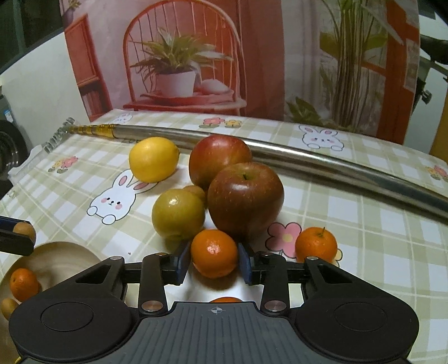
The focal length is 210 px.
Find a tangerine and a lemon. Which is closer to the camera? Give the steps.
Tangerine: pixel (215, 252), depth ≈ 14.4 cm
Lemon: pixel (153, 159), depth ≈ 22.9 cm
Depths: 14.4 < 22.9
Closer: tangerine
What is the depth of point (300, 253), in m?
0.150
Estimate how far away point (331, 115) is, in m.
0.482
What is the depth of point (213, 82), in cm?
54.9
